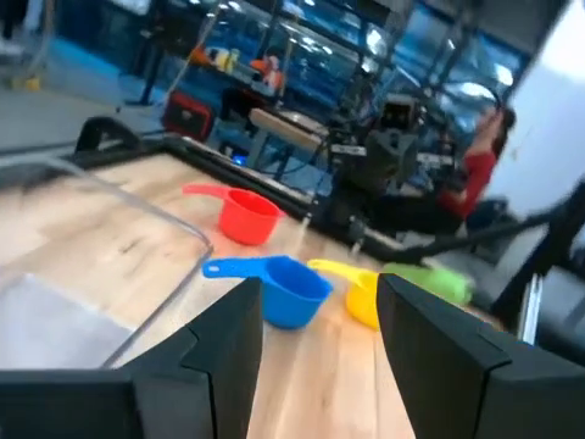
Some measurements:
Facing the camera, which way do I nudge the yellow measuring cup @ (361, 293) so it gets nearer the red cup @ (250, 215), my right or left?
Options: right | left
right
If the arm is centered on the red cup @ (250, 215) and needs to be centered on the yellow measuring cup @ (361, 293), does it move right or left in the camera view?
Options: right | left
right
